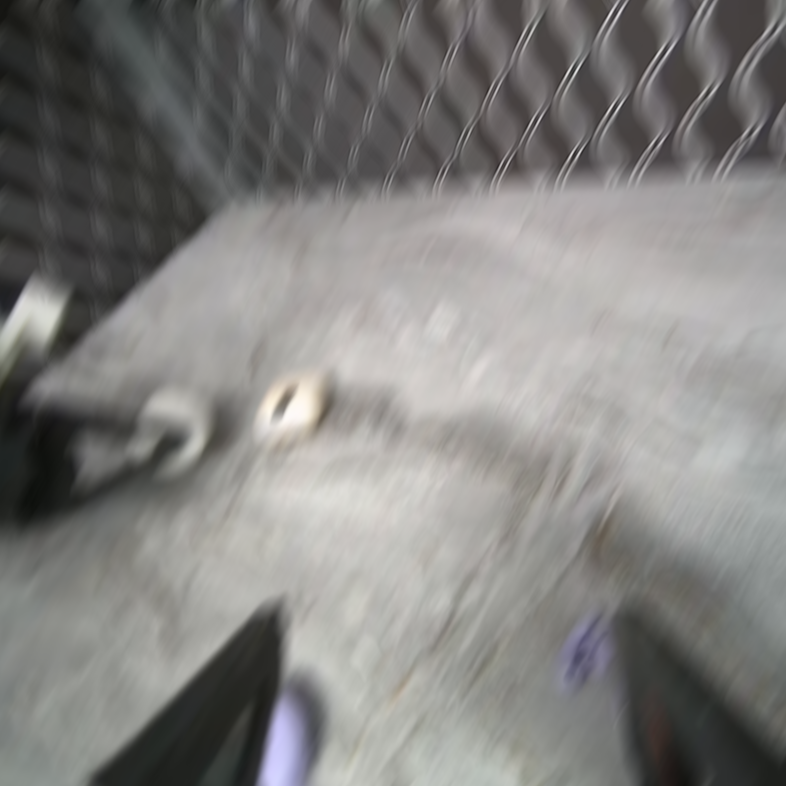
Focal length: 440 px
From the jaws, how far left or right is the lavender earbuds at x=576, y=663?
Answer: right by 63 mm
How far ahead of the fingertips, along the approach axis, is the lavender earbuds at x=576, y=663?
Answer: 68 mm
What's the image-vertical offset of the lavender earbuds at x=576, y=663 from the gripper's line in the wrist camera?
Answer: down by 119 mm
